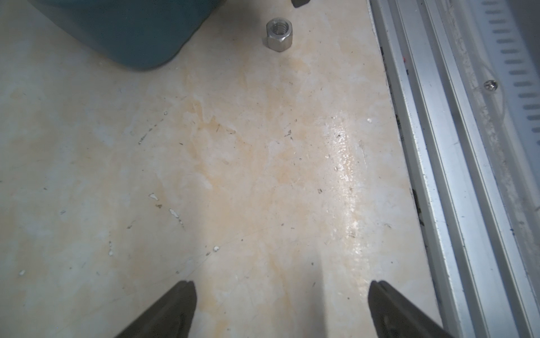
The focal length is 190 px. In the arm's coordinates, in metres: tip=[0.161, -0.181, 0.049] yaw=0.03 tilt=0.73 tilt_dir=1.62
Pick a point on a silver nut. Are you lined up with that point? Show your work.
Silver nut: at (278, 26)
Going straight down, the gripper lands at: (277, 270)
Error right in the image: about 0.003 m
Error up in the image: about 0.197 m
Image right, in the arm's axes = (cos(yaw), sin(yaw)) = (cos(0.03), sin(0.03)) = (1.000, 0.030)
Image up, in the arm's axes = (-sin(yaw), cos(yaw)) = (-0.030, 1.000)
Move = error right * image right + error up * image up = 0.003 * (1.000, 0.030) + 0.197 * (-0.030, 1.000) = (-0.003, 0.197) m
Target = tip + move = (0.161, -0.181) + (-0.003, 0.197) = (0.158, 0.016) m
Distance to move = sqrt((-0.003)^2 + 0.197^2) = 0.197 m
Lined up (within 0.02 m)? 0.197 >= 0.02, so no
